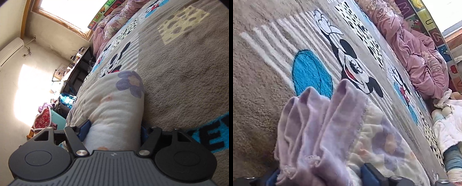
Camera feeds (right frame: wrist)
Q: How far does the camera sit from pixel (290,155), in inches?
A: The depth is 4.6 inches.
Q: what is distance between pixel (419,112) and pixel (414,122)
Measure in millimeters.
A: Around 238 millimeters, point to point.
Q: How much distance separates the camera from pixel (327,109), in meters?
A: 0.150 meters, roughly.
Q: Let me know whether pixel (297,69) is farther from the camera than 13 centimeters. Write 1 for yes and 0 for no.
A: 1
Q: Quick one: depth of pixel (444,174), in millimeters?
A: Somewhere near 853 millimeters.
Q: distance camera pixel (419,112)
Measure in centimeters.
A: It's 96.5 centimeters away.
